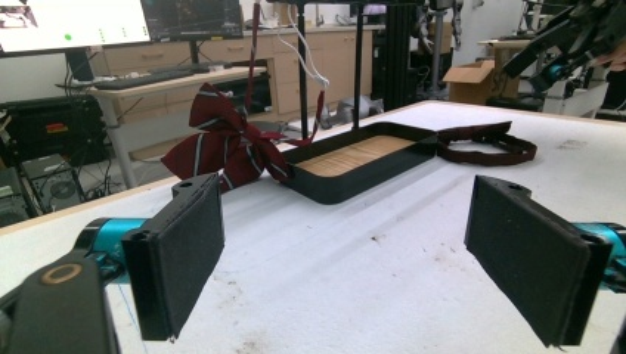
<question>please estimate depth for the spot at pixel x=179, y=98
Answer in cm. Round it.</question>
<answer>230 centimeters.</answer>
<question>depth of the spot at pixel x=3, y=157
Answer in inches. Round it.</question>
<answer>The camera is 80 inches from the spot at pixel x=3, y=157.</answer>
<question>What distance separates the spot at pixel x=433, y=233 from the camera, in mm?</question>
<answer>263 millimeters from the camera.</answer>
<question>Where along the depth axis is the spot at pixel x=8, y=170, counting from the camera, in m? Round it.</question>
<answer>Around 1.32 meters.</answer>
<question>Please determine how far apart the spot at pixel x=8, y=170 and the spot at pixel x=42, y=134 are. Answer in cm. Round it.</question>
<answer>I get 104 centimeters.</answer>
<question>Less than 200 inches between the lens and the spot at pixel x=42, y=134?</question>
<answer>yes</answer>
